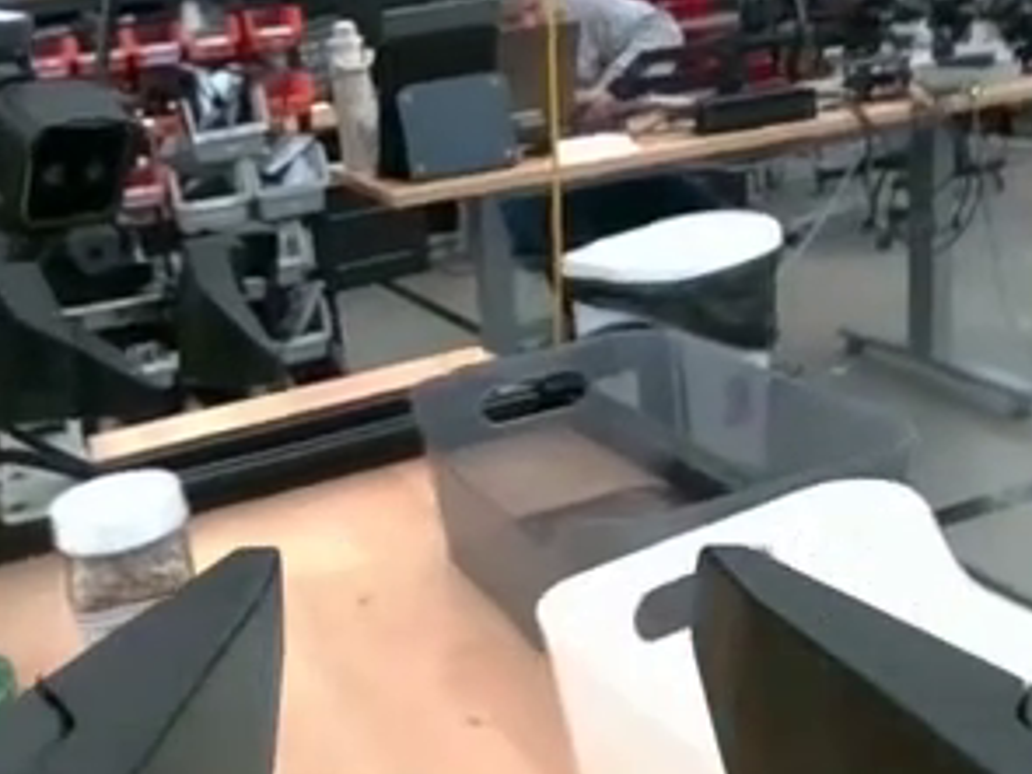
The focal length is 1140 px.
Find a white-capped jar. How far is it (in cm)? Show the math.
Pixel: (117, 516)
Edge pixels: (67, 567), (186, 537)
Apparent span = √((186 - 67)² + (567 - 537)²) = 123 px
Real span ≈ 3.9 cm
Distance = focal length · real span / apparent span = 1140 · 3.9 / 123 = 36.1 cm
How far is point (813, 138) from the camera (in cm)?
236.3
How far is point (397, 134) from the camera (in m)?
2.28
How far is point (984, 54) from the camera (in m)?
2.66
